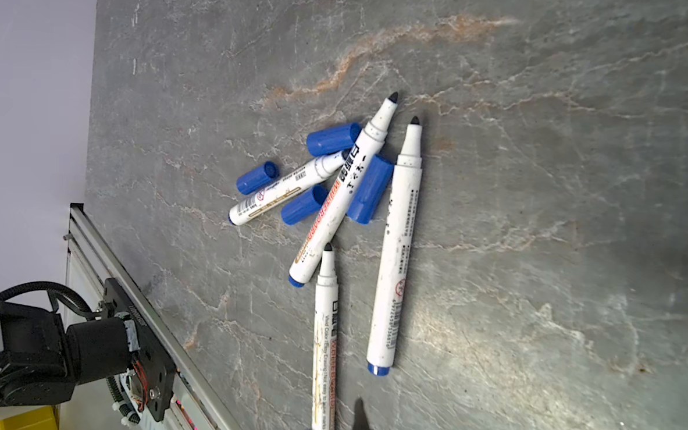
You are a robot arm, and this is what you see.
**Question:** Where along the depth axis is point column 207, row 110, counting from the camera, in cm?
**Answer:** The distance from the camera to point column 207, row 110 is 34.0cm.

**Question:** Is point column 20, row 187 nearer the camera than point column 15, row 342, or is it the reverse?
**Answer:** Point column 20, row 187 and point column 15, row 342 differ in depth, and the closer of them is point column 15, row 342.

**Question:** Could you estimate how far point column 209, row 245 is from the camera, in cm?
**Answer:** Point column 209, row 245 appears at a camera distance of 34.2cm.

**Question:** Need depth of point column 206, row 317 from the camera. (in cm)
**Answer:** The distance from the camera to point column 206, row 317 comes out to 35.0cm.

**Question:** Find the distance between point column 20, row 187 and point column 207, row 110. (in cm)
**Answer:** The segment joining point column 20, row 187 and point column 207, row 110 has a length of 45.5cm.

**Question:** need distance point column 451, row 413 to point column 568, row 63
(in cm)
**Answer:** A straight line from point column 451, row 413 to point column 568, row 63 would be 15.2cm long.

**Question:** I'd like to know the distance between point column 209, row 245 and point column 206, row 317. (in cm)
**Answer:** A string stretched from point column 209, row 245 to point column 206, row 317 would measure 6.3cm.

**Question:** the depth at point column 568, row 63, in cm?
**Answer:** In camera coordinates, point column 568, row 63 has a depth of 15.4cm.

